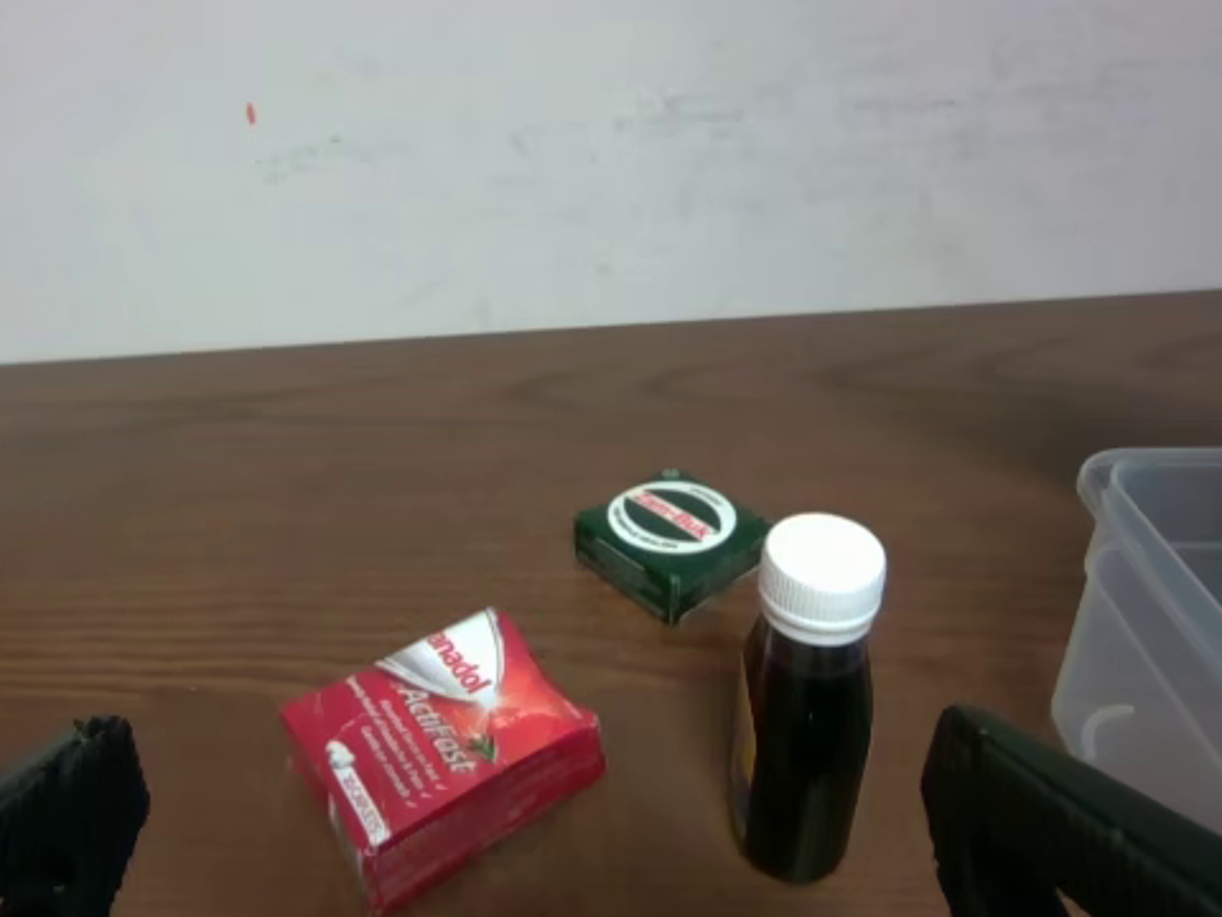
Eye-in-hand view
Of the red box seen at (441, 739) and the white ribbed cap seen at (826, 556), the smaller one in real life is the white ribbed cap.
Moving the small dark bottle over to the red box seen at (441, 739) requires a horizontal shift in the frame to the left.
To reach the container seen at (1187, 689), the white ribbed cap seen at (826, 556) would have to move horizontally in the image, toward the right.
Sliding the green box seen at (668, 538) over to the container seen at (1187, 689) would move it in the image in this vertical direction: down.
To place the green box seen at (668, 538) at the container seen at (1187, 689), the robot would have to move it horizontally to the right in the image.
In this shot, the vertical image direction of the green box seen at (668, 538) with respect to the red box seen at (441, 739) is up.
Pushing the green box seen at (668, 538) to the container seen at (1187, 689) moves it, in depth from the camera, closer
